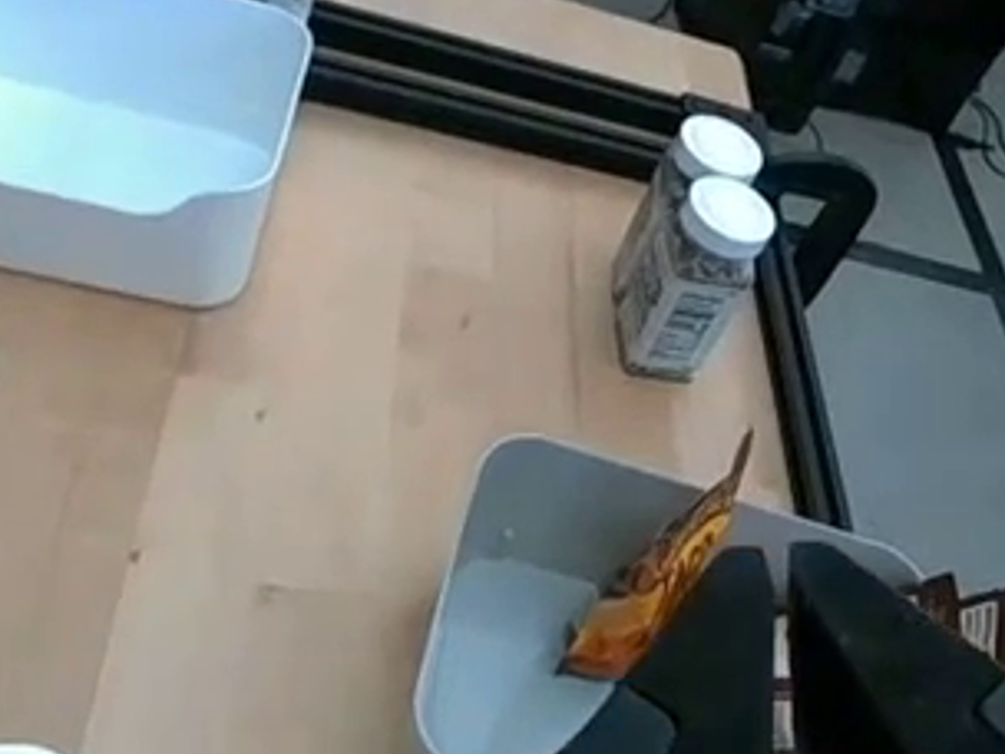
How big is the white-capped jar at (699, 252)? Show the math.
True size ≈ 11.1 cm
Edge pixels: (646, 374), (731, 180)
Apparent size = √((731 − 646)² + (374 − 180)²) = 212 px
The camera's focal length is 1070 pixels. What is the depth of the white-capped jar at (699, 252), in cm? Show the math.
Distance from the camera = focal length × true size ÷ apparent size = 1070 × 11.1 ÷ 212 = 56.0 cm
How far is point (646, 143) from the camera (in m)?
0.668
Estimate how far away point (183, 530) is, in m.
0.422
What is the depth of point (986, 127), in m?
2.736
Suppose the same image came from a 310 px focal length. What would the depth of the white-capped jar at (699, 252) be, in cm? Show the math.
Distance from the camera = focal length × true size ÷ apparent size = 310 × 11.1 ÷ 212 = 16.2 cm
